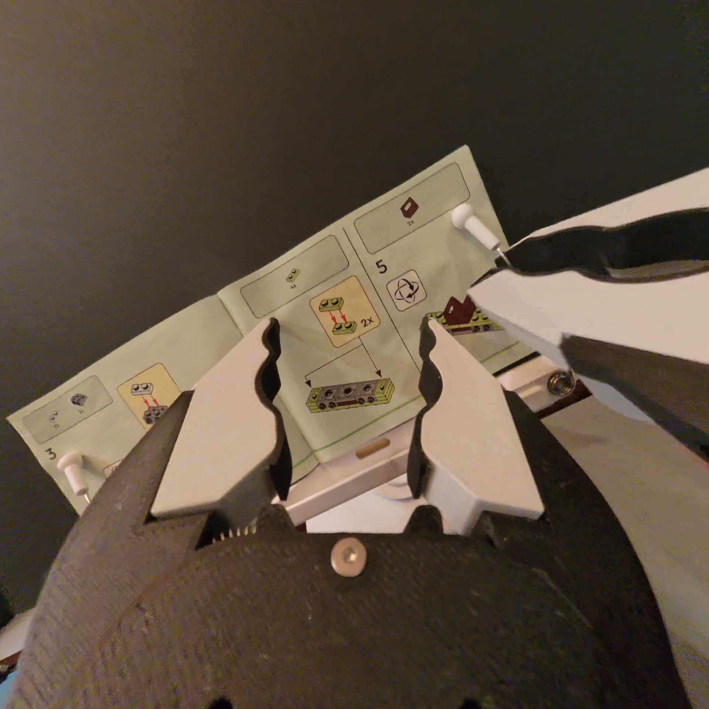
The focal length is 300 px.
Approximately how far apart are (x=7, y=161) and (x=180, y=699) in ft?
0.689

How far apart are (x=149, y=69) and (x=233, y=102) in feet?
0.119

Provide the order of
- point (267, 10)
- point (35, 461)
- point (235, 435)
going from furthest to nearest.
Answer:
point (35, 461), point (267, 10), point (235, 435)

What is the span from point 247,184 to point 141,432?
134mm

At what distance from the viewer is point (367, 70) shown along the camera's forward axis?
0.415 ft

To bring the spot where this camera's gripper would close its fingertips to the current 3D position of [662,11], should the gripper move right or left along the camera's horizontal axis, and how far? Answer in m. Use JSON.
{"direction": "right", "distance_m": 0.127}

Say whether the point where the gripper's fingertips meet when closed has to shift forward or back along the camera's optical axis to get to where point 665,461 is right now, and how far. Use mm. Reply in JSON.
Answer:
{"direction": "forward", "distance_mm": 61}

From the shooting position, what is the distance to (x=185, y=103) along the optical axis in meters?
0.129

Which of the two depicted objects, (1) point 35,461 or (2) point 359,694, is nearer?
(2) point 359,694

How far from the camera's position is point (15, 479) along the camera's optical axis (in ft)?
0.538

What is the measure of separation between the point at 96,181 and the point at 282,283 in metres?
0.094

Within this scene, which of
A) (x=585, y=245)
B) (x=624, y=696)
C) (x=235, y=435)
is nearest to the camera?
(x=624, y=696)

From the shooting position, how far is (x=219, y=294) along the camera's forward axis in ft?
0.468

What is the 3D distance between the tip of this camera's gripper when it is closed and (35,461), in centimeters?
18.8

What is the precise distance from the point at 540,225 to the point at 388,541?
15.2cm

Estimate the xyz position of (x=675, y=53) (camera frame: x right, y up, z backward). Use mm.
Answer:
(136, 127, -126)

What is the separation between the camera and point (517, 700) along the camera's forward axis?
37mm

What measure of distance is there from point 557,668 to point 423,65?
186 mm

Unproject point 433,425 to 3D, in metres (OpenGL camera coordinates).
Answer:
(0.021, -0.019, -0.080)

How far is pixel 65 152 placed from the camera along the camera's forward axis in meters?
0.132

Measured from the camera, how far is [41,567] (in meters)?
0.172

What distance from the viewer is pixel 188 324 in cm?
14.2

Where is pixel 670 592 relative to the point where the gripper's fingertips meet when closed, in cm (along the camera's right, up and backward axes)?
(18.0, -15.0, -1.7)

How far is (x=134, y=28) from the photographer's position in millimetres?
123

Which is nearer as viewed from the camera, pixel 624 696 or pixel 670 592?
pixel 624 696

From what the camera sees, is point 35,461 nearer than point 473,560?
No

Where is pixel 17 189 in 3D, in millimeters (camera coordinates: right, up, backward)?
(-154, 75, -136)
